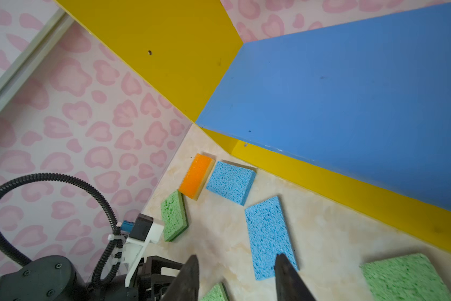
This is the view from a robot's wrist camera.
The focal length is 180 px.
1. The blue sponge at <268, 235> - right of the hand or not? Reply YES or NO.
YES
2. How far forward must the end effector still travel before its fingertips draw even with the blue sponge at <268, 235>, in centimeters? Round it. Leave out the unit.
17
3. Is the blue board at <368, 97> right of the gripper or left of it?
right
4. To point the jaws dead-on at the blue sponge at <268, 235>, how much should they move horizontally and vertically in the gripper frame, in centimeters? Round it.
right 6, down 17
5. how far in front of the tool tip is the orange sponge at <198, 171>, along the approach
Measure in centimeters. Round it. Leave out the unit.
37
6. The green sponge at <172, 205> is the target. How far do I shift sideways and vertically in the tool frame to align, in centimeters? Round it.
left 17, down 24
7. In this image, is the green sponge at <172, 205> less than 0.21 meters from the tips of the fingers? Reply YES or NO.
NO
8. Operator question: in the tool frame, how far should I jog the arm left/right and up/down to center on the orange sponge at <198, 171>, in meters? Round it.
left 0.10, down 0.16
